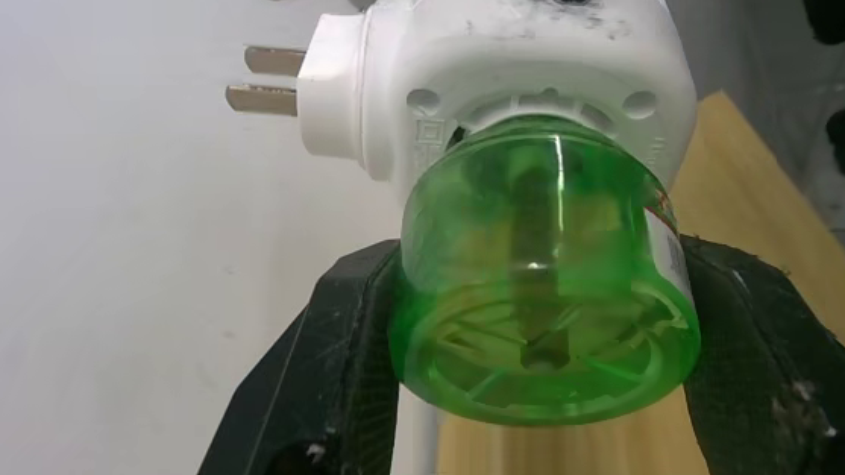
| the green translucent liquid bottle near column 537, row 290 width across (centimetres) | 3.4 |
